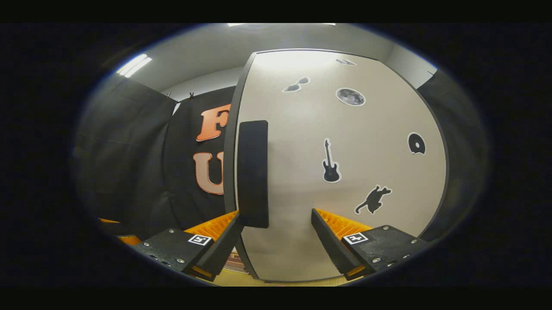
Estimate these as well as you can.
Determine whether the pale cabinet door @ (x=302, y=142) is positioned at a distance of less than 110 millimeters from the camera.
Answer: Nope
how far away is the black handle @ (x=253, y=172) from the camera in this shot
Give it in mm.
Answer: 135
i need the depth for the surface at (x=176, y=208)
Give it in mm.
Answer: 715
